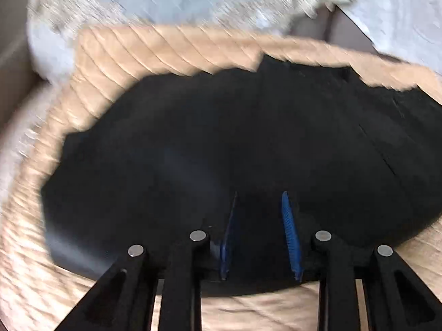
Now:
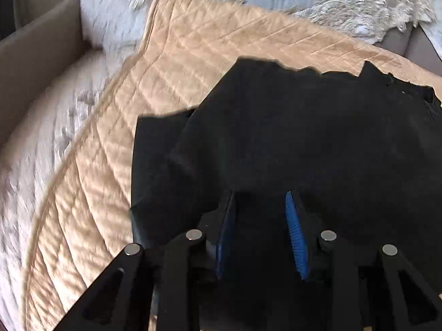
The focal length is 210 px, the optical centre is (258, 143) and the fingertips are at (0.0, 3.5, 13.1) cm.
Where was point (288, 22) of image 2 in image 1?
[187, 33]
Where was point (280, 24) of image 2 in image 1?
[180, 36]
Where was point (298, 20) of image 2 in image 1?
[198, 28]
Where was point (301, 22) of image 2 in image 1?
[200, 30]
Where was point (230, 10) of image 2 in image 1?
[135, 33]
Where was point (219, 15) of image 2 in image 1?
[127, 38]
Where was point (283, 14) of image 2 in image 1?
[182, 26]
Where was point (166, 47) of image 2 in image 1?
[90, 74]
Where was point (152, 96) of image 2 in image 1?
[76, 117]
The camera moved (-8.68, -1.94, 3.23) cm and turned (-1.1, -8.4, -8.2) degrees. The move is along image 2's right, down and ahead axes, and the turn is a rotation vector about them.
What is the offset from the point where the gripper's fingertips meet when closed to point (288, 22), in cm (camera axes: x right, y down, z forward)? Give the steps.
In image 1: (187, 33)
Lens distortion: too large to triangulate
Estimated depth ≈ 26.6 cm
Right of the camera ≈ 4.4 cm
Down from the camera ≈ -17.4 cm
From the fingertips = (right, down, depth) − fingertips = (4.4, -17.4, 26.6) − (0.0, 3.5, 13.1) = (4.4, -20.9, 13.5) cm
Between the fingers? no
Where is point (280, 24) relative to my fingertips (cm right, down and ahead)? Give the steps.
In image 1: (180, 36)
Lens distortion: too large to triangulate
Estimated depth ≈ 26.6 cm
Right of the camera ≈ 3.2 cm
Down from the camera ≈ -17.1 cm
From the fingertips = (right, down, depth) − fingertips = (3.2, -17.1, 26.6) − (0.0, 3.5, 13.1) = (3.2, -20.6, 13.5) cm
Between the fingers? no
